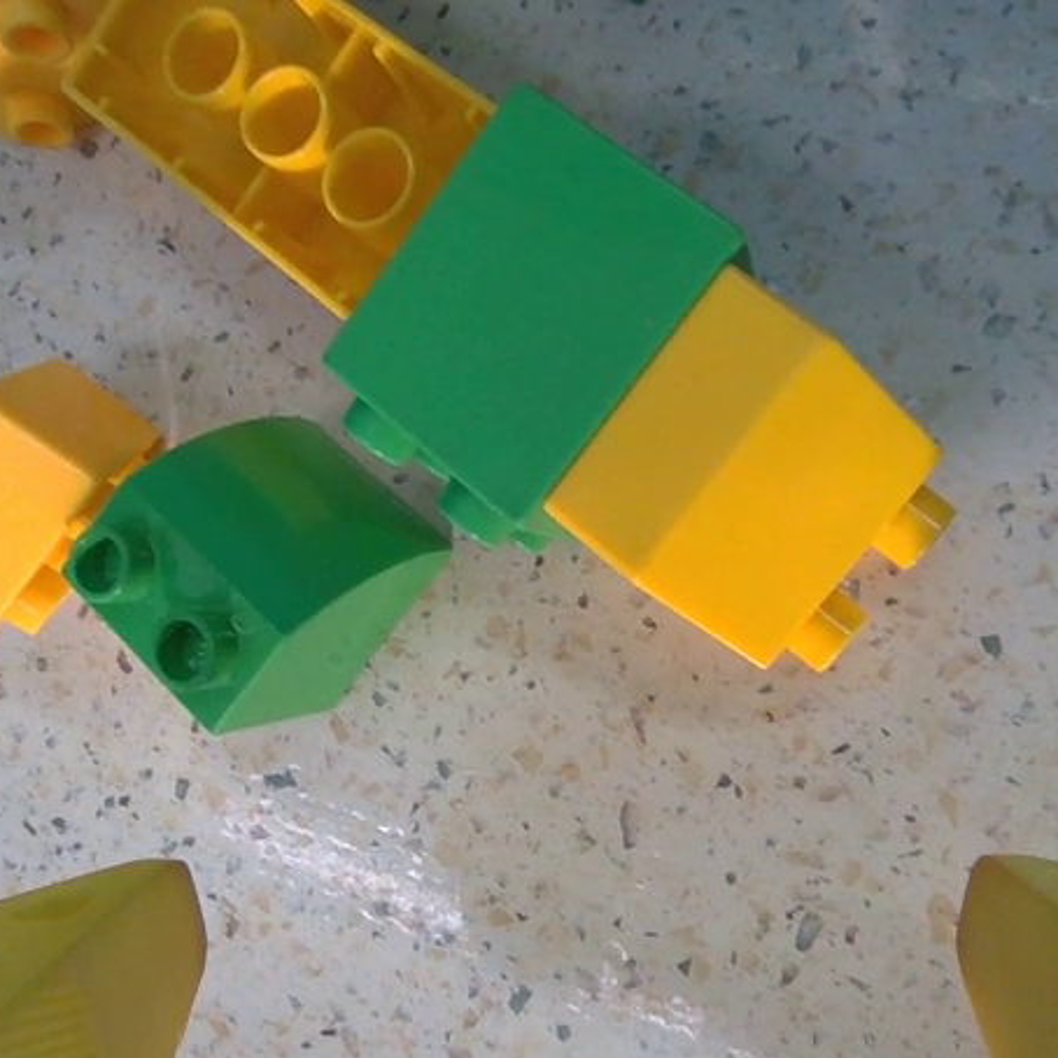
<question>If the camera pans right, will the green block at (252, 565) drift toward the middle of the frame?</question>
<answer>No.</answer>
<question>Were the yellow block at (26, 460) and the green block at (252, 565) swapped, would the camera then see the green block at (252, 565) to the right or left of the yellow block at (26, 460)?</question>
<answer>Left.</answer>
